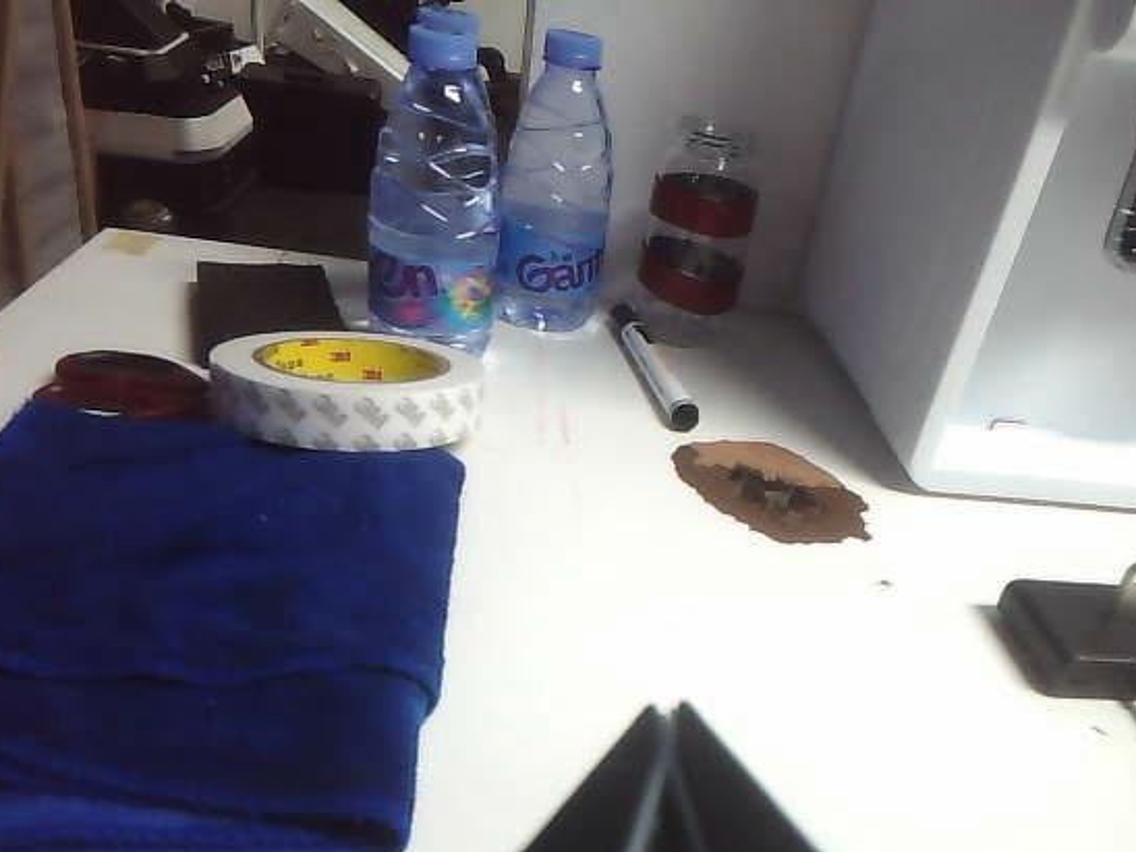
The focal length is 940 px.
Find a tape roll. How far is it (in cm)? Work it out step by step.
Position in the image: (343, 392)
Opposite edges: (212, 391), (479, 391)
Size in pixels = 479 - 212 = 267 px
Physical size ≈ 10.8 cm
Depth = focal length · physical size / size in pixels = 940 · 10.8 / 267 = 38.0 cm
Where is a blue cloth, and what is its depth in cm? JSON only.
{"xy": [218, 602], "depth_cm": 28.6}
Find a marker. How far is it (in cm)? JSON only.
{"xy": [678, 409], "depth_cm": 49.9}
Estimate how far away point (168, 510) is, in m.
0.32
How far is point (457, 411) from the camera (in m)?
0.42
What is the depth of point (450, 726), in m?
0.30
